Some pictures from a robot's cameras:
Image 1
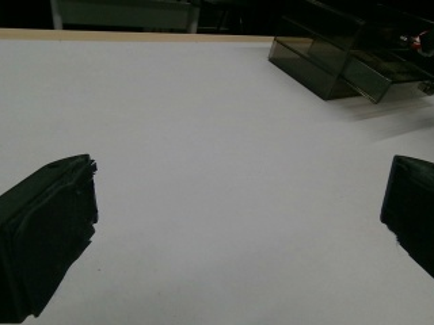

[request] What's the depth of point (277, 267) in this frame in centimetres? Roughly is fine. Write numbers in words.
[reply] nineteen centimetres
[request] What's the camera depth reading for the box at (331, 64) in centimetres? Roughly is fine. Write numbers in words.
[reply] thirty-nine centimetres
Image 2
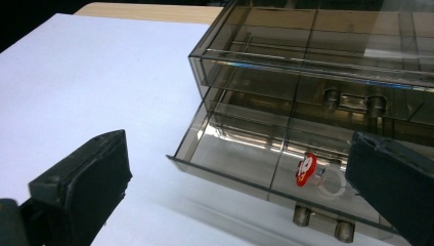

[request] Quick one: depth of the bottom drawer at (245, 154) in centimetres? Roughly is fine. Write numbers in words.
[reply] twenty-three centimetres
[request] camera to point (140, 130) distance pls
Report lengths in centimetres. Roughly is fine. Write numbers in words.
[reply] twenty-seven centimetres
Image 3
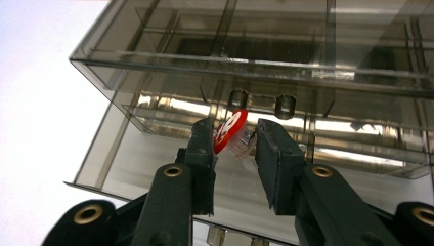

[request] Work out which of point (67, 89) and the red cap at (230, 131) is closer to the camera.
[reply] the red cap at (230, 131)
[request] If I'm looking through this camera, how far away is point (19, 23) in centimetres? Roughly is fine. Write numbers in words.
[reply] thirty-six centimetres
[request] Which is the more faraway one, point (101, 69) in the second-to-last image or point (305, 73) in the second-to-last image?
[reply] point (101, 69) in the second-to-last image
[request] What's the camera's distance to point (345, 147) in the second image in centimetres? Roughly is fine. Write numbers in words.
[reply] twenty-one centimetres
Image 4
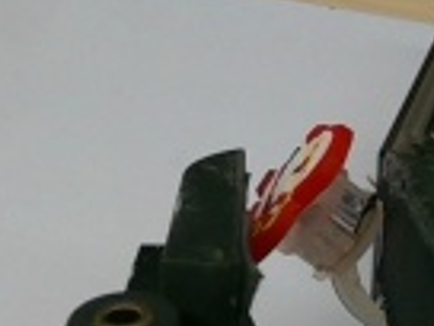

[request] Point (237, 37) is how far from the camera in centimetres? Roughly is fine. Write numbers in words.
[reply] forty centimetres
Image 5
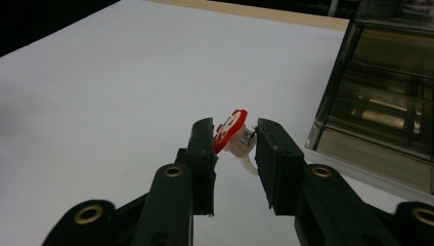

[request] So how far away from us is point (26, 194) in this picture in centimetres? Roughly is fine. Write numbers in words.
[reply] twenty centimetres
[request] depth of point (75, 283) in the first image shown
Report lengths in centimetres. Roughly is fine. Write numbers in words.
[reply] sixteen centimetres
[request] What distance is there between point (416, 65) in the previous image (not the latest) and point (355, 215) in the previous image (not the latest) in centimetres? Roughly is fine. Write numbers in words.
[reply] twenty-nine centimetres
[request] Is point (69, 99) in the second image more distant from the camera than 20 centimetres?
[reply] yes
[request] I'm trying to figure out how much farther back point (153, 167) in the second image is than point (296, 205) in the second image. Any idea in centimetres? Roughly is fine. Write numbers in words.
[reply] nine centimetres
